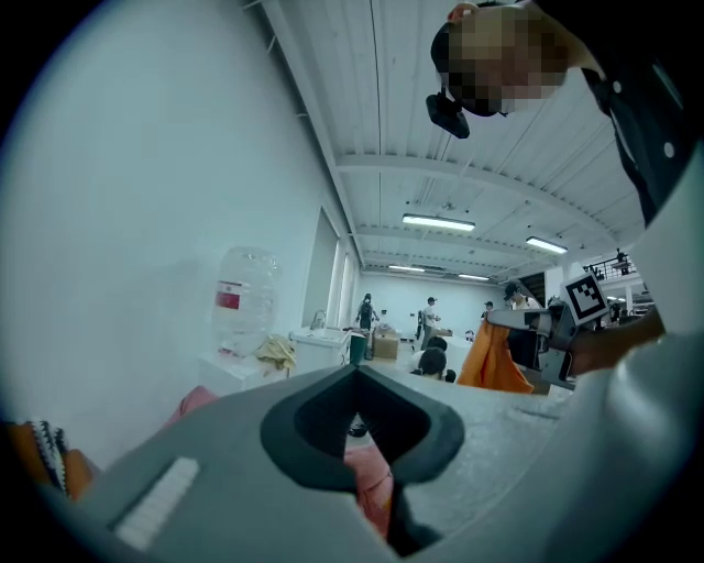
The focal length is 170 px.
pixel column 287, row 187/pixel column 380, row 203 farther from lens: Pixel column 380, row 203
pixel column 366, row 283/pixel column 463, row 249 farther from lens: Pixel column 366, row 283
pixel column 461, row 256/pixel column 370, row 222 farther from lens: Pixel column 461, row 256
